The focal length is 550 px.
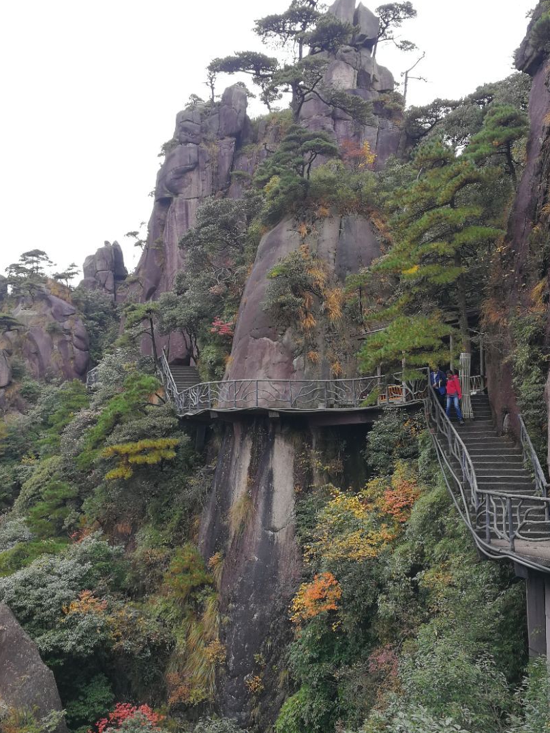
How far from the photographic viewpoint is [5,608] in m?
13.5

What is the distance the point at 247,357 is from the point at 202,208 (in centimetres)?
1007

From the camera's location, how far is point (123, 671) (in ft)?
45.9

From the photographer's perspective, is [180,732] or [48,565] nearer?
[180,732]

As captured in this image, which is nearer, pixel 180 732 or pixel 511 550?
pixel 511 550

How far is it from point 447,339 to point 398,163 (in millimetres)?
12863

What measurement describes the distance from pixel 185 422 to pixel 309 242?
7.55 m

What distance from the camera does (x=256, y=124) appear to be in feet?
117

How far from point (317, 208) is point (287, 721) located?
14787 mm

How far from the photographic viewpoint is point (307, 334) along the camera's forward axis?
16.5 m

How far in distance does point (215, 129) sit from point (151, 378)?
22857 millimetres

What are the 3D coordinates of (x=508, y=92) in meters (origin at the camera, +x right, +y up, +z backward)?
(9.07, 10.62, -22.11)

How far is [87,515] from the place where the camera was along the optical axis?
19.9 metres

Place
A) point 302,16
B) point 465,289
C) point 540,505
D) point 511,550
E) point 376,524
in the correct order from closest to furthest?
point 511,550, point 540,505, point 376,524, point 465,289, point 302,16

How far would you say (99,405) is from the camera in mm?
24922

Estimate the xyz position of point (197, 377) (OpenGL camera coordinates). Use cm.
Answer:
(-327, -48, -2314)

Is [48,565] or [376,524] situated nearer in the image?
[376,524]

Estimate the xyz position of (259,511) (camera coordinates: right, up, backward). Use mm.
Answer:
(-429, -3958, -14884)

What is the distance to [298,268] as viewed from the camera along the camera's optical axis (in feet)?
54.5

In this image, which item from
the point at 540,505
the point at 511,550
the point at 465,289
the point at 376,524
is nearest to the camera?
the point at 511,550

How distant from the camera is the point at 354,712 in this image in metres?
9.59

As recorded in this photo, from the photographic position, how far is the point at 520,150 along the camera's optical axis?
15.7 metres

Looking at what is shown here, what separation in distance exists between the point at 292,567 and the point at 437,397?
5.62 meters
